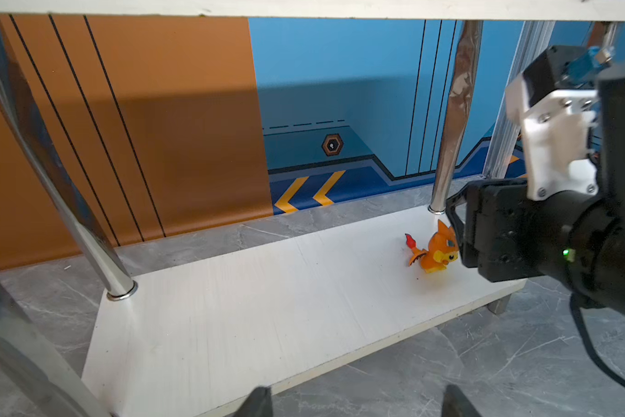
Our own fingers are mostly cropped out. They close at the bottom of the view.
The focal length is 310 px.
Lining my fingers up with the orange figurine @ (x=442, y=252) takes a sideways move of 10.7 centimetres to the right.
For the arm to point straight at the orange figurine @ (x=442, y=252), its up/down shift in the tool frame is 10.4 centimetres down.
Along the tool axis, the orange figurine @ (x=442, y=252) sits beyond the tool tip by 25.6 centimetres.
